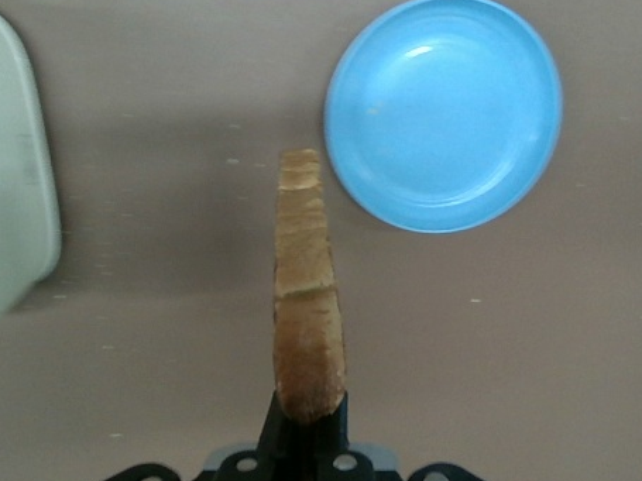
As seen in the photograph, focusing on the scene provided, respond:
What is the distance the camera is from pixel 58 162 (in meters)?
0.456

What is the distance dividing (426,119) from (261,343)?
26.2cm

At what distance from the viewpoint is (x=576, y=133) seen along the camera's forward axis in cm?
48.4

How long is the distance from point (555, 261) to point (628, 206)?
87 millimetres

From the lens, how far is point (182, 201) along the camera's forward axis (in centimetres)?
47.7

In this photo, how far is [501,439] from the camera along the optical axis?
0.607 meters

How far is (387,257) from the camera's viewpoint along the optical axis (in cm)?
51.4

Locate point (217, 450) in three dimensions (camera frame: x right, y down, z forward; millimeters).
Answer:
(-106, 216, 578)

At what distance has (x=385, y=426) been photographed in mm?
586

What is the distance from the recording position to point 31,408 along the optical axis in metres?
0.540

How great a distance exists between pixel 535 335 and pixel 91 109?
471 millimetres

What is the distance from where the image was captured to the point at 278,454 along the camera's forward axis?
0.421ft

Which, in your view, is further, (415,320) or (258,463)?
(415,320)

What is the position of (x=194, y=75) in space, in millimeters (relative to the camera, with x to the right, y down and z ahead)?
(-102, -133, 439)

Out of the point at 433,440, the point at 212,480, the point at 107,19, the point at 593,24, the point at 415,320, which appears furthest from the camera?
the point at 433,440

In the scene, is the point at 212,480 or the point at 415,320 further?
the point at 415,320

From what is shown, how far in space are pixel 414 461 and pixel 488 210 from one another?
0.300 meters
